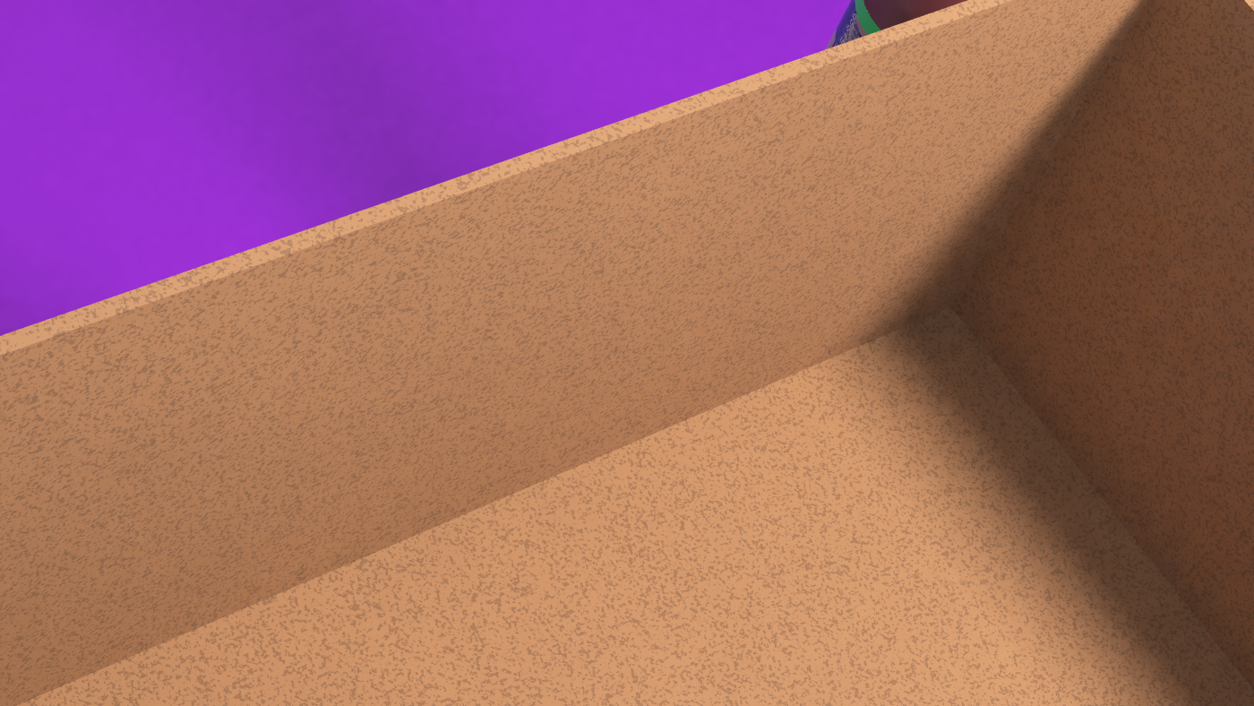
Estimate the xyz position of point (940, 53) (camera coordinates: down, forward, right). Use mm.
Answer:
(-99, 936, 104)

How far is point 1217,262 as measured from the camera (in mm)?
1021

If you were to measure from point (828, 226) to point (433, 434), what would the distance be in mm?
164

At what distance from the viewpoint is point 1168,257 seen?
3.412ft

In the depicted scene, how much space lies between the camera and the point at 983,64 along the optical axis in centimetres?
96.4

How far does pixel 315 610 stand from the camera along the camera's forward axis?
0.975m

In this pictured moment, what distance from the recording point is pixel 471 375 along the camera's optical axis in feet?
3.026

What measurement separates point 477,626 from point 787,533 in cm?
13.2

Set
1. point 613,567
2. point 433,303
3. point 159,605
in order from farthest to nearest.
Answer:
point 613,567
point 159,605
point 433,303

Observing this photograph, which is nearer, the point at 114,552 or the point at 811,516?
the point at 114,552

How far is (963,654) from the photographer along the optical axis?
3.434 feet

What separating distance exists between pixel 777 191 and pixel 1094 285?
0.600 feet

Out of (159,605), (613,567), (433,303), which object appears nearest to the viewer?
(433,303)

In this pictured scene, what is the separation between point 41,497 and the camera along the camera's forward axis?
0.813 meters

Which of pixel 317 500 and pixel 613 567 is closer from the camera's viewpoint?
pixel 317 500

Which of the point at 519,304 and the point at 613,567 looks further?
the point at 613,567

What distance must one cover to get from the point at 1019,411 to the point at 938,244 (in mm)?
87

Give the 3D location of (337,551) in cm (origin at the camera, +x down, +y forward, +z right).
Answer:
(6.8, 97.5, -10.0)

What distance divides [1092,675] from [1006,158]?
0.196 metres

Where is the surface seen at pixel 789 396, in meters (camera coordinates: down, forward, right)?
(0.017, 1.095, 0.063)

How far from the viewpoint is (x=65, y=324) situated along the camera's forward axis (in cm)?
74.7

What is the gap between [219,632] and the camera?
0.958 m

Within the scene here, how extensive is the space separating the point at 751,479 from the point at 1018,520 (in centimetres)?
10.9
